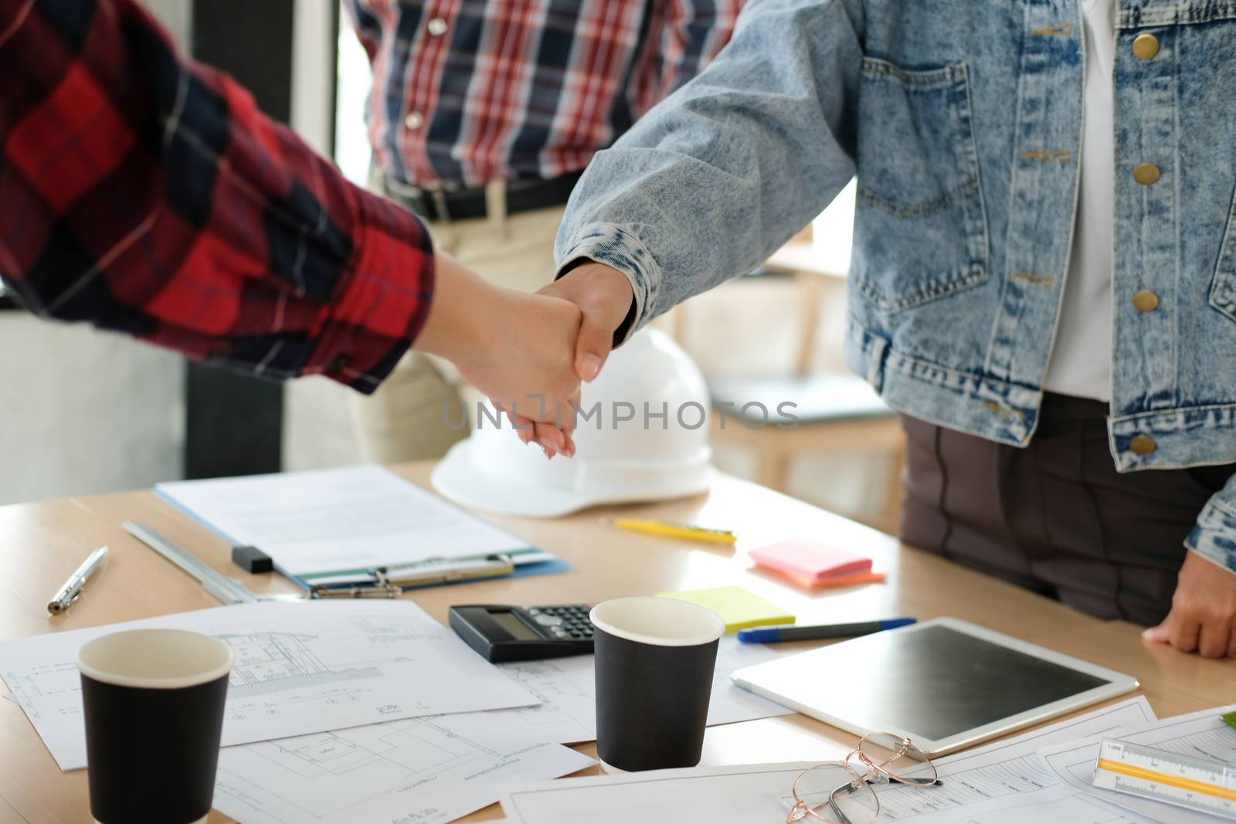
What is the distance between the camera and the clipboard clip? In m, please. Approximately 1.25 m.
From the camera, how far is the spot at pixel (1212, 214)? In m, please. Its depth is about 1.23 m.
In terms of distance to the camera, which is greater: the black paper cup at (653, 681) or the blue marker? the blue marker
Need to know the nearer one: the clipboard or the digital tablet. That would be the digital tablet.
